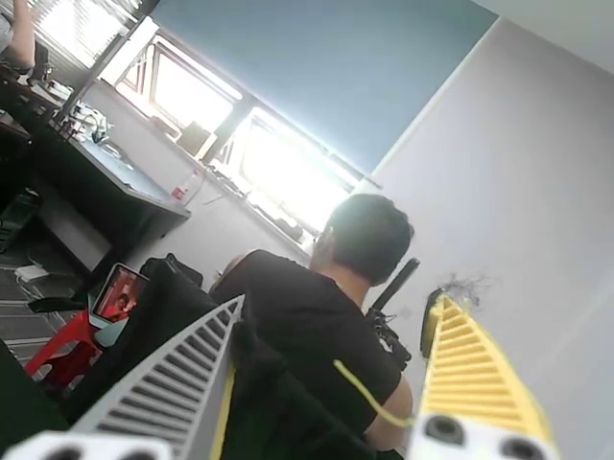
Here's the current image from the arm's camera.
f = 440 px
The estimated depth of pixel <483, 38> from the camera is 1.687 m.
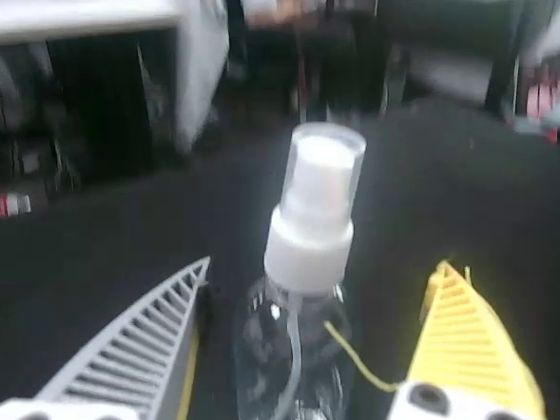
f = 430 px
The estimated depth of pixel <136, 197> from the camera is 0.346 m.
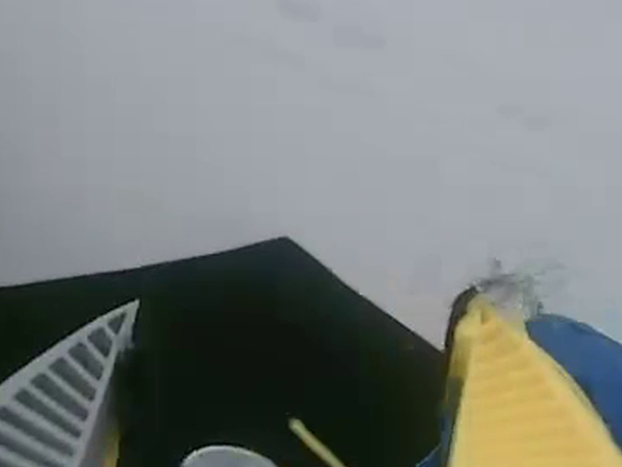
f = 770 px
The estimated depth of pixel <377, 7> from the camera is 0.742 m.
